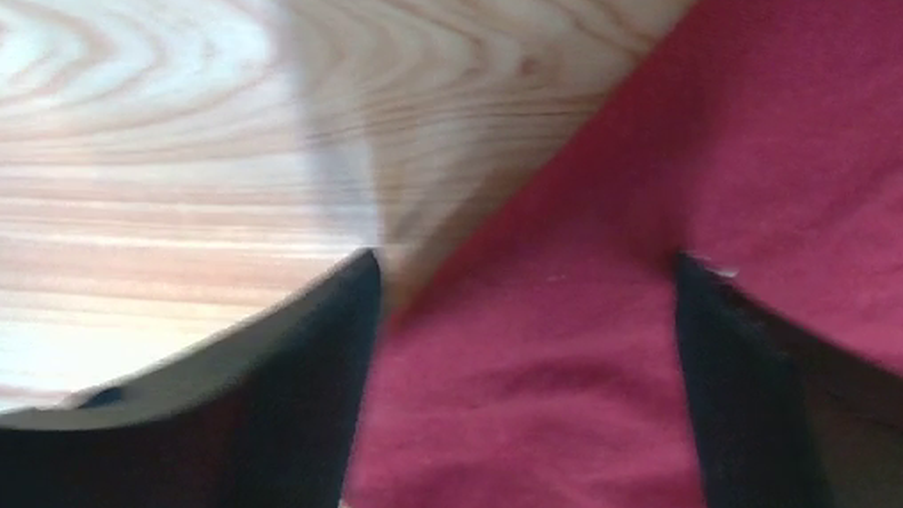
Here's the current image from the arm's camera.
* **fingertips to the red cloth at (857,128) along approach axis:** 0.008 meters
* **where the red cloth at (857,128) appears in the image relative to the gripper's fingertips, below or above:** Above
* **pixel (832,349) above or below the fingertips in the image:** Below
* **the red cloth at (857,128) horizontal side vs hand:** Right
